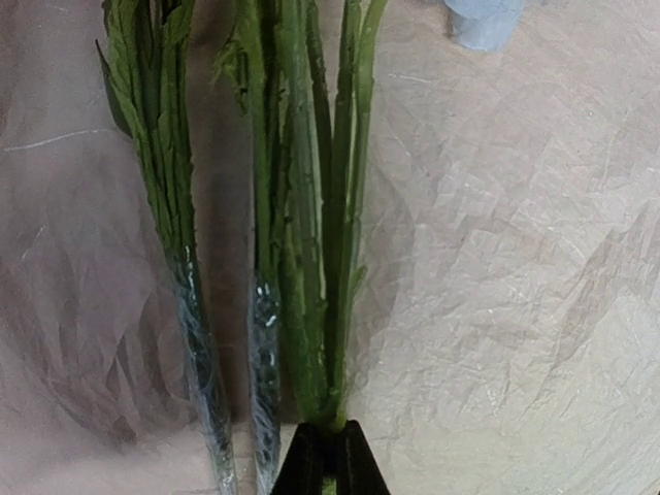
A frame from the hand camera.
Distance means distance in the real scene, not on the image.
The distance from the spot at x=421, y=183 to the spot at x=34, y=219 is 102 millimeters.
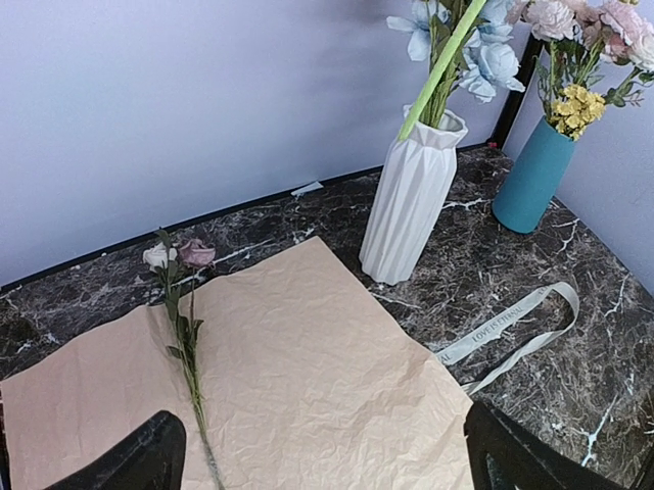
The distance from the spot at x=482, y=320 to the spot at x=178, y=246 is 456 millimeters.
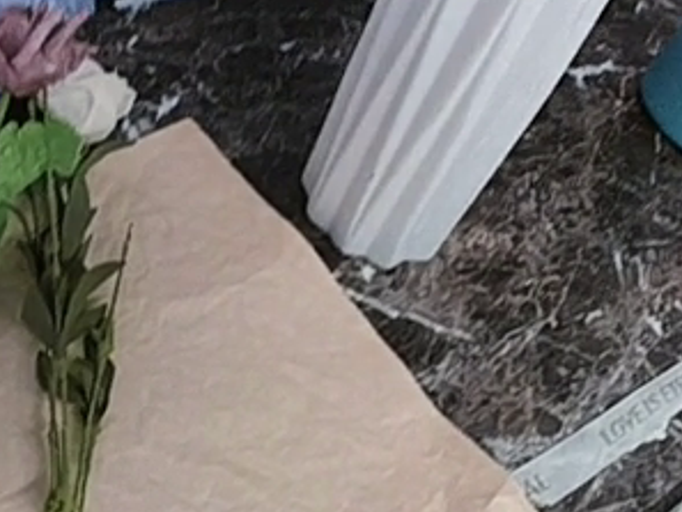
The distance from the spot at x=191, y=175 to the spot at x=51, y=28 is 115 millimeters.
